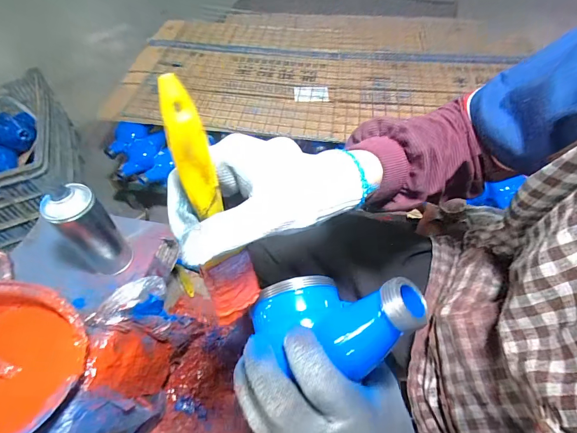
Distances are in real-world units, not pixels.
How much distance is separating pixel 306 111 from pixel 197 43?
53.0 centimetres

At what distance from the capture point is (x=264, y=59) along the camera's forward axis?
3.575 ft

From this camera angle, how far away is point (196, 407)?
2.084 feet

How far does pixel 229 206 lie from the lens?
0.203m

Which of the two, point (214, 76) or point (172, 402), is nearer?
point (172, 402)

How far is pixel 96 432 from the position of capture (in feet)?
1.413

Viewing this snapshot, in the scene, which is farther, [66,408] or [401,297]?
[66,408]

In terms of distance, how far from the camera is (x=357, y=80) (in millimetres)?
1015

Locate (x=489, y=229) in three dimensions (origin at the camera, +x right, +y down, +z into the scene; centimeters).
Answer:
(27.6, 1.8, 44.0)

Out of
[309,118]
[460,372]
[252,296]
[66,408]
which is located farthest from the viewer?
[309,118]

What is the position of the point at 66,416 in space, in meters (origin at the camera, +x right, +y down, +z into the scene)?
(-0.280, 0.252, 0.403)

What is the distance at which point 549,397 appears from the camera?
222mm

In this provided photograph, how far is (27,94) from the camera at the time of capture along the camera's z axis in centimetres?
96.8

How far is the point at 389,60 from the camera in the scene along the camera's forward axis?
1.087 meters

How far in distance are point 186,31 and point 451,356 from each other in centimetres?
126.8

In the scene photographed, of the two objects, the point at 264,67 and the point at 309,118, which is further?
the point at 264,67

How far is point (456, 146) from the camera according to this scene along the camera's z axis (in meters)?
0.309

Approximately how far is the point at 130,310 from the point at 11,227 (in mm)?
555

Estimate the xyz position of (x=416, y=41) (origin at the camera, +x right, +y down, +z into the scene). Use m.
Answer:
(0.464, -0.633, 1.155)

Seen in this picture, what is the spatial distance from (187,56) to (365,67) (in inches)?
23.45

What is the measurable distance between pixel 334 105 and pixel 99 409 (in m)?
0.865

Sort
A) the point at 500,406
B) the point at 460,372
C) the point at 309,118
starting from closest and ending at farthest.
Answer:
the point at 500,406 < the point at 460,372 < the point at 309,118

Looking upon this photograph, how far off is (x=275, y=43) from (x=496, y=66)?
0.727m
